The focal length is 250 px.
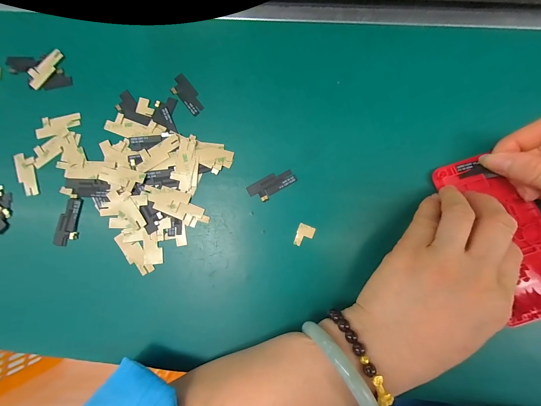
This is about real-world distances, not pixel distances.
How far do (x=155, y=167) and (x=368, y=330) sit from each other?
199mm

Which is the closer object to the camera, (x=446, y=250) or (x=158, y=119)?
(x=446, y=250)

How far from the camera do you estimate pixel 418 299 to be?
0.471 feet

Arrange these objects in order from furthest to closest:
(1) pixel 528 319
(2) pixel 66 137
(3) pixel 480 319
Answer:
(2) pixel 66 137 → (1) pixel 528 319 → (3) pixel 480 319

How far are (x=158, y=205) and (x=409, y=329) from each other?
0.651 feet

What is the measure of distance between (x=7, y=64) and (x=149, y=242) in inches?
8.68

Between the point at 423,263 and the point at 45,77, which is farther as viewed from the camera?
the point at 45,77

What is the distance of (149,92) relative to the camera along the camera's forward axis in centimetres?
22.1

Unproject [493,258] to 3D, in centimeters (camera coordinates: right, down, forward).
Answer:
(12.7, 3.1, 14.1)

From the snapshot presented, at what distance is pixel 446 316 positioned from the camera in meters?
0.14

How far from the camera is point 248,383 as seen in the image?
0.15 meters

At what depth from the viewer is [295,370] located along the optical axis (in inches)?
5.65

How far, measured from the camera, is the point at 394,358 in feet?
0.46

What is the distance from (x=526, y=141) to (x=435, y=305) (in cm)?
13.7

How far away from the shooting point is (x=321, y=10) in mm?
222

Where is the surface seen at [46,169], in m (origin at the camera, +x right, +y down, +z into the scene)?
(-0.197, -0.030, 0.216)

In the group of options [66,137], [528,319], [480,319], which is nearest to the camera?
[480,319]

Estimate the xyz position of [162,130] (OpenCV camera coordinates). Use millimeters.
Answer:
(-94, -63, 214)

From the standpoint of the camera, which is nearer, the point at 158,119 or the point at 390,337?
the point at 390,337

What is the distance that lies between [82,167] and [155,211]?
0.08 m

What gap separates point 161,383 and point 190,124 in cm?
19.3

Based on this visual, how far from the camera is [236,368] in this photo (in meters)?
0.15

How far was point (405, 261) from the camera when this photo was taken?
15.3 cm
